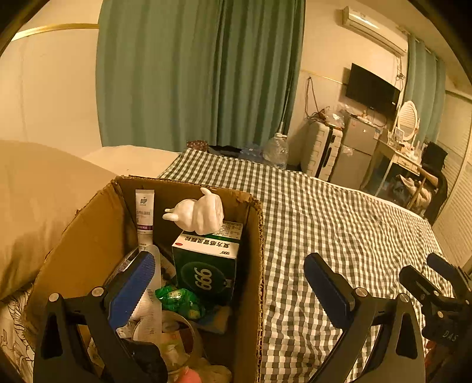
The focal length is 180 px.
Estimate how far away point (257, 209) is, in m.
0.206
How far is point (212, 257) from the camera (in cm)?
19.0
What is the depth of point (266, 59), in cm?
148.4
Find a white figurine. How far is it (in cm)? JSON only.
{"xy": [197, 216], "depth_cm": 20.2}
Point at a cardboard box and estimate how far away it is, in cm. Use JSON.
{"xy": [251, 235], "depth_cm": 21.1}
